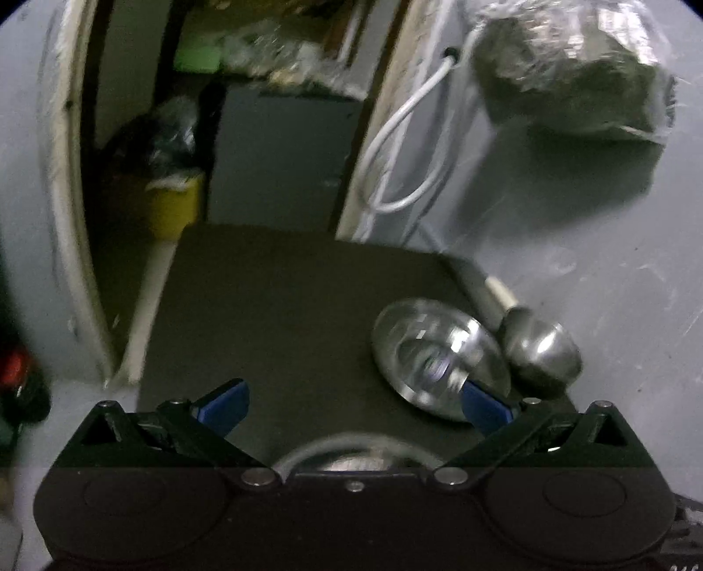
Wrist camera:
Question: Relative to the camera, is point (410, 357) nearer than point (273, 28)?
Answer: Yes.

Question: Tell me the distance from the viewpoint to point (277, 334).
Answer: 31.6 centimetres.

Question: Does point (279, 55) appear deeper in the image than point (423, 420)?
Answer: Yes.

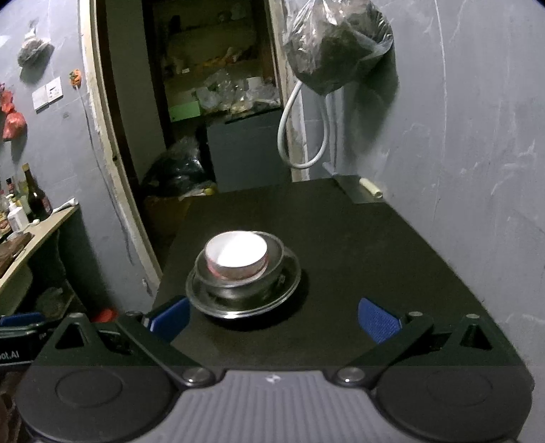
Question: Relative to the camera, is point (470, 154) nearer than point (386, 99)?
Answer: Yes.

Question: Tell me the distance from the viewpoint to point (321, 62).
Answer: 47.1 centimetres.

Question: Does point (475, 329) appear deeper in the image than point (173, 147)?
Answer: No.

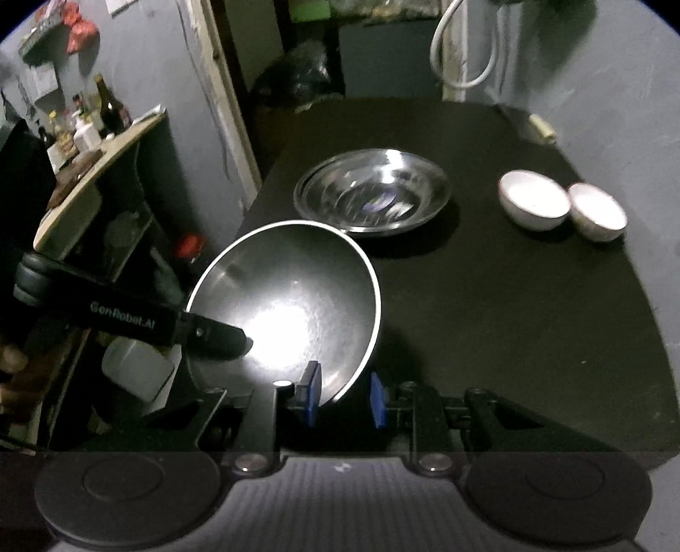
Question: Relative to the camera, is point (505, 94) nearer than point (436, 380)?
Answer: No.

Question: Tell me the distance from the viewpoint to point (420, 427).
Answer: 7.0 centimetres.

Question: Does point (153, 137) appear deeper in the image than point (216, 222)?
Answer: No.

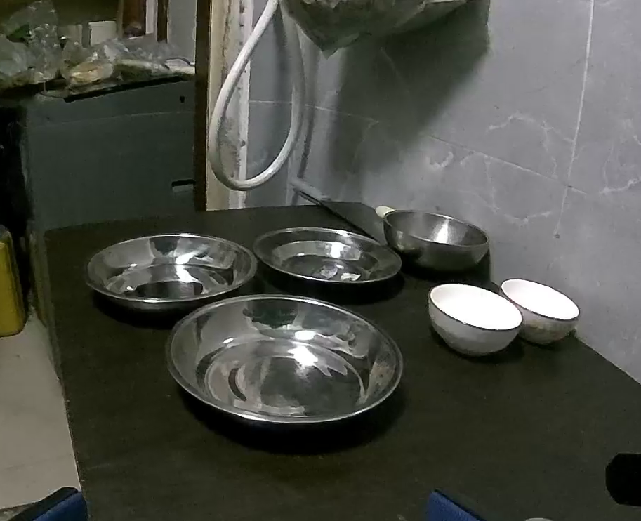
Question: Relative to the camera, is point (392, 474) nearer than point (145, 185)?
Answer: Yes.

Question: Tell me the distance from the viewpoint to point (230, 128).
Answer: 98.9 centimetres.

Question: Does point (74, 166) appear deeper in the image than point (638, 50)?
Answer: Yes.

